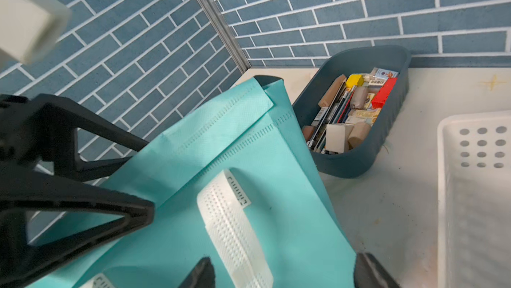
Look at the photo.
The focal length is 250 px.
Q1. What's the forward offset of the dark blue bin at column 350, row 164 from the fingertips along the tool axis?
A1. The approach-axis offset between the TCP and the dark blue bin at column 350, row 164 is 21.8 centimeters.

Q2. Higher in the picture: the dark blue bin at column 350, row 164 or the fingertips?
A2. In the picture, the dark blue bin at column 350, row 164 appears higher than the fingertips.

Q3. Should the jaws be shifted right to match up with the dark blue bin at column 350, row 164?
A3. yes

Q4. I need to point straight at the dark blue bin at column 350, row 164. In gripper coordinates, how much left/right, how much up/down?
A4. To line the gripper up with the dark blue bin at column 350, row 164 in its own frame, it should move 9.5 centimeters right and 10.9 centimeters down.

